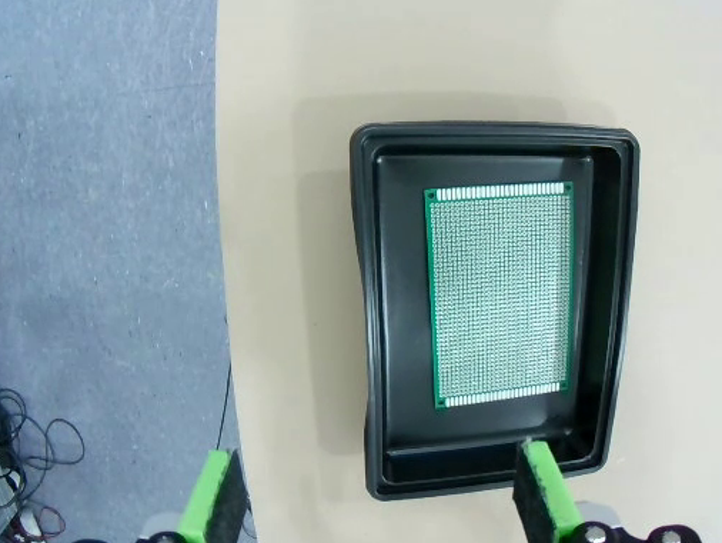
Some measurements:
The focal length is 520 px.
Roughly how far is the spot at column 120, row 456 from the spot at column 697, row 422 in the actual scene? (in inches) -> 52.9 in.
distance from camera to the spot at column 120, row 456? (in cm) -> 122.5 cm.
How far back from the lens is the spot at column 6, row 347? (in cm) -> 113.4 cm.
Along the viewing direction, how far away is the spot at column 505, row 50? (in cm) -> 23.9 cm.
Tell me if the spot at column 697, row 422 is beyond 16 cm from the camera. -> Yes.
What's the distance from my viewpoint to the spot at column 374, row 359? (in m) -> 0.237 m.
